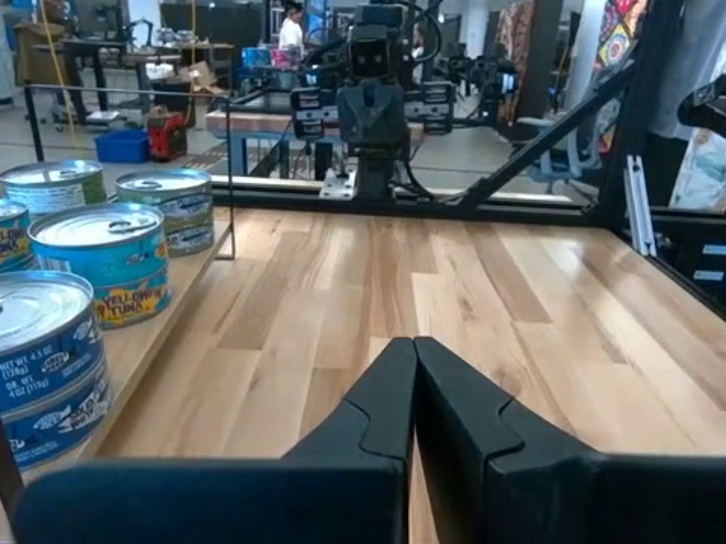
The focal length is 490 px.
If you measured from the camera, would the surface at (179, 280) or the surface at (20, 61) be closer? Should be the surface at (179, 280).
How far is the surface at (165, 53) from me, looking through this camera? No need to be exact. It's about 439 centimetres away.
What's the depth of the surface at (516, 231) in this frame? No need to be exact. 71 centimetres, roughly.
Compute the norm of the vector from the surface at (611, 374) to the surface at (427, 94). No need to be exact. I'd say 36 centimetres.
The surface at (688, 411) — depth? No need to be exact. Approximately 35 centimetres.
